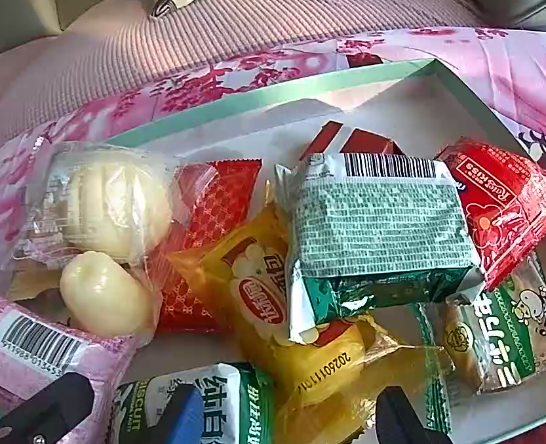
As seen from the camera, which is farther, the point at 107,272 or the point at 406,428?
the point at 107,272

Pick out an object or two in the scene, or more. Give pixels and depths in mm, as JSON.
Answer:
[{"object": "yellow pack", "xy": [278, 310], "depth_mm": 132}, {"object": "teal-rimmed tray", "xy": [251, 101], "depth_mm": 266}, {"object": "green pack", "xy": [377, 232], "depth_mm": 123}]

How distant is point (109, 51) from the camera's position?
1.476 feet

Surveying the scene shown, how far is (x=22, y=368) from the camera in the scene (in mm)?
128

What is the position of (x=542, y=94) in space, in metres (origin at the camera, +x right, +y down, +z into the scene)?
(0.210, -0.111, 0.258)

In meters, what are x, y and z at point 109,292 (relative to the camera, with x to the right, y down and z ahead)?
(-0.067, 0.027, 0.154)

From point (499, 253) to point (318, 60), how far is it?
246 millimetres

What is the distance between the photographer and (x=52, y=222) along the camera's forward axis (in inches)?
6.75

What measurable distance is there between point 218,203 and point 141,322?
8.3 centimetres

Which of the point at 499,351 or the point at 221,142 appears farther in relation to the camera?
the point at 221,142

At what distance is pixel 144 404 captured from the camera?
5.14 inches

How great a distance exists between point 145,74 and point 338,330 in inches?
15.06

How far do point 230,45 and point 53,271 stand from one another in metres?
0.316

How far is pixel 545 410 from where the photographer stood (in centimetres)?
11.9

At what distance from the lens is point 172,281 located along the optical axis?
0.580 feet

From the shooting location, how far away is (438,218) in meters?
0.124

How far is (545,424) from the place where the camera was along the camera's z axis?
0.401 feet

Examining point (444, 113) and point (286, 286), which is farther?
point (444, 113)
